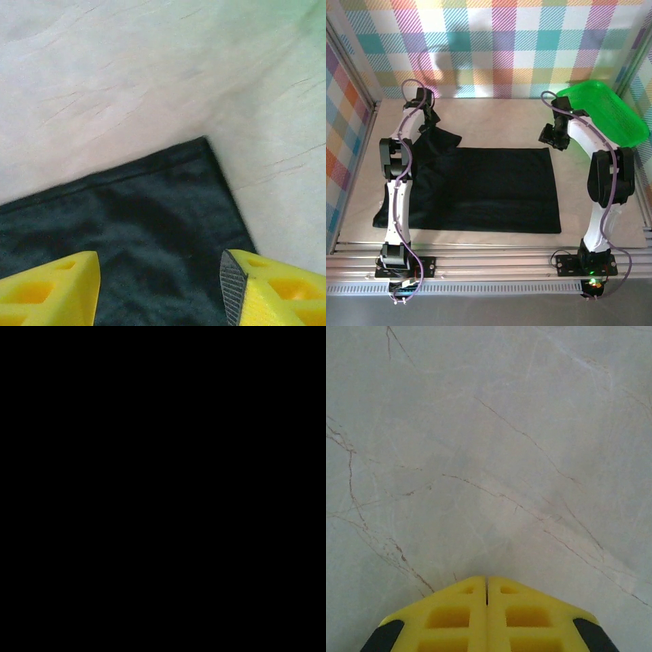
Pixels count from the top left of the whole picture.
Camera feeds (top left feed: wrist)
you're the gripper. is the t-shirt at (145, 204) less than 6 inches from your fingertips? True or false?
true

